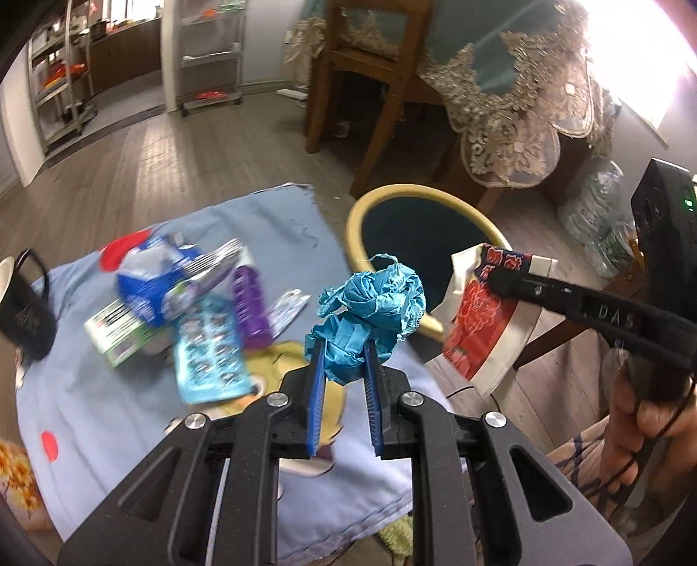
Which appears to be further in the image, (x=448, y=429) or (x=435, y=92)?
(x=435, y=92)

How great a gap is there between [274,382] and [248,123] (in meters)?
1.187

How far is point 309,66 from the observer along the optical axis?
714 mm

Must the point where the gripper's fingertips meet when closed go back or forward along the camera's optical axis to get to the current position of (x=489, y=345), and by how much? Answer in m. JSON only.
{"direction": "forward", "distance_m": 0.025}

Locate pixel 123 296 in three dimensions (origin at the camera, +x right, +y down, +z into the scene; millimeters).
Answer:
(-207, 11, 186)

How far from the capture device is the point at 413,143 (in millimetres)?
1122

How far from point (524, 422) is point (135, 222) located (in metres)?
1.163

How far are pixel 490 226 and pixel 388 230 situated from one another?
17.1 centimetres

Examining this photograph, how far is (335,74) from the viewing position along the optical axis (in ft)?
2.196

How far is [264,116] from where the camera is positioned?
41.91 inches

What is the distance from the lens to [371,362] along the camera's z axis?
0.330ft

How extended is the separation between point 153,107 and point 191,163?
104.0 cm

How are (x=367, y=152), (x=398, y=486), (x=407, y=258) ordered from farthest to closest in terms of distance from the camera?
(x=367, y=152)
(x=407, y=258)
(x=398, y=486)

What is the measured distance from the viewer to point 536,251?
83.6 centimetres

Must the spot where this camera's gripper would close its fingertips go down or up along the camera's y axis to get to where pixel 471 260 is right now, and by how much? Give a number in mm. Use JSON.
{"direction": "up", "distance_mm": 51}

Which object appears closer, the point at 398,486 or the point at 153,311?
the point at 153,311

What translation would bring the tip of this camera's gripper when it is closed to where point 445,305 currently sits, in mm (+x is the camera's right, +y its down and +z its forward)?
(68, -21, 42)

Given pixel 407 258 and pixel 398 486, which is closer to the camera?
pixel 398 486

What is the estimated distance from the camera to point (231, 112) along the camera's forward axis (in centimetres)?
106.7

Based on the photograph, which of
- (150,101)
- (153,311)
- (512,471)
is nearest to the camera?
(512,471)

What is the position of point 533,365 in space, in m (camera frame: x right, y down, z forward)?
(0.494, 0.211, 0.556)

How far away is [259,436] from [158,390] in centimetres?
21.9

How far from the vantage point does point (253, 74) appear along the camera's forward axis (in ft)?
3.895

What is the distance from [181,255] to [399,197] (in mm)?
317

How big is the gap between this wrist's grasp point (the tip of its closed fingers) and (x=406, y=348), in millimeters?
155

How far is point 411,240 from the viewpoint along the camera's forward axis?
47.0cm

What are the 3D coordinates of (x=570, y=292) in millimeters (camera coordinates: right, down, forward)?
(111, 4, 98)
